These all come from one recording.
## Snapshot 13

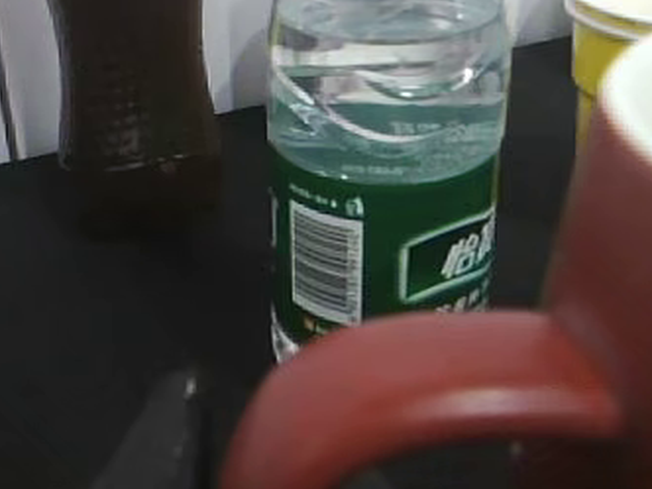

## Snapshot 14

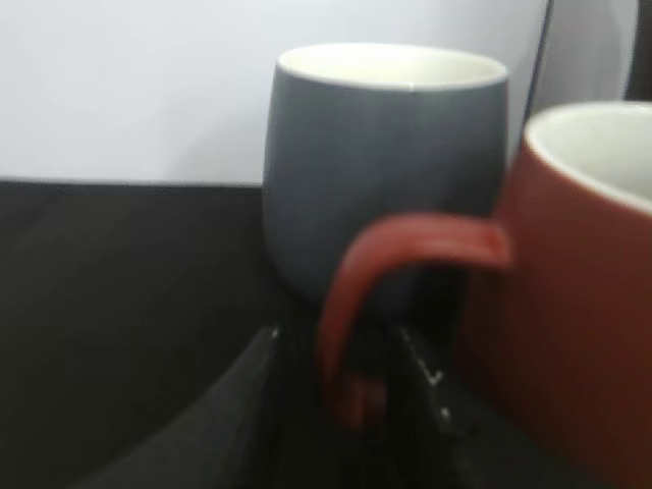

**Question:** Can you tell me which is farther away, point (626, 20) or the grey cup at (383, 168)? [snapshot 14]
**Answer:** point (626, 20)

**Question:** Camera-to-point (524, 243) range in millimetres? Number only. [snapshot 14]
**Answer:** 86

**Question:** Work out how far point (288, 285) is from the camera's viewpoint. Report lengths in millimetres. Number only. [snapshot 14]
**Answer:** 177

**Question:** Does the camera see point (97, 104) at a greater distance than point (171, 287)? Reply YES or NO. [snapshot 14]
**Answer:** YES.

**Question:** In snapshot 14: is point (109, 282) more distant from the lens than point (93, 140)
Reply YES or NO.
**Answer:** NO.

